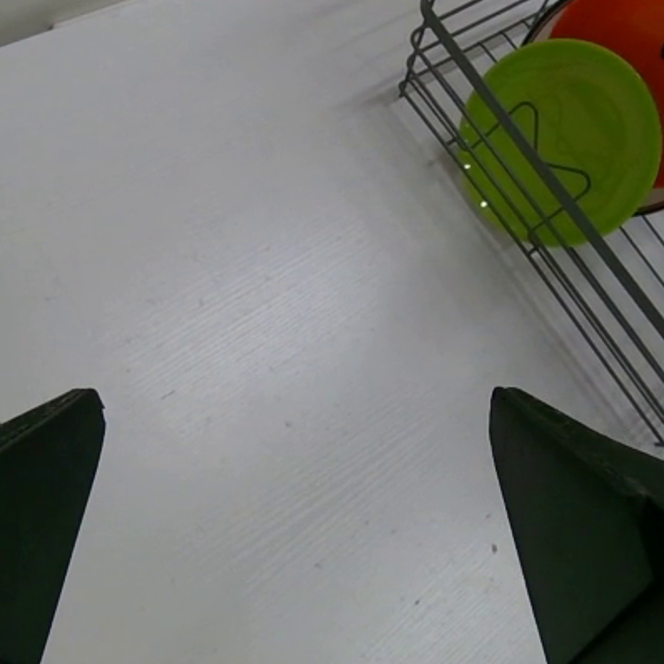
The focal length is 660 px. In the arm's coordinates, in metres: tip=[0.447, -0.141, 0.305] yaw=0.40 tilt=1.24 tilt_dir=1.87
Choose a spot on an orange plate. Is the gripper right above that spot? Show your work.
Orange plate: at (639, 5)
Going straight down, the gripper lands at: (180, 503)
Offset right in the image ≈ 0.274 m
Offset up in the image ≈ 0.323 m
Image right, in the arm's axes = (cos(yaw), sin(yaw)) = (cos(0.40), sin(0.40)) = (0.921, 0.389)
Image up, in the arm's axes = (-sin(yaw), cos(yaw)) = (-0.389, 0.921)
Move = offset right × image right + offset up × image up = 0.274 × (0.921, 0.389) + 0.323 × (-0.389, 0.921) = (0.127, 0.404) m
Goal = tip + move = (0.447, -0.141) + (0.127, 0.404) = (0.574, 0.263) m
Length of the move = √(0.127² + 0.404²) = 0.423 m
Lined up (within 0.02 m)? 0.423 ≥ 0.02, so no
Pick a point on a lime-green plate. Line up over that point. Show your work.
Lime-green plate: at (573, 95)
Going straight down, the gripper lands at: (180, 503)
Offset right in the image ≈ 0.241 m
Offset up in the image ≈ 0.270 m
Image right, in the arm's axes = (cos(yaw), sin(yaw)) = (cos(0.40), sin(0.40)) = (0.921, 0.389)
Image up, in the arm's axes = (-sin(yaw), cos(yaw)) = (-0.389, 0.921)
Move = offset right × image right + offset up × image up = 0.241 × (0.921, 0.389) + 0.270 × (-0.389, 0.921) = (0.117, 0.342) m
Goal = tip + move = (0.447, -0.141) + (0.117, 0.342) = (0.564, 0.201) m
Length of the move = √(0.117² + 0.342²) = 0.361 m
Lined up to begin with (within 0.02 m)? 0.361 ≥ 0.02, so no
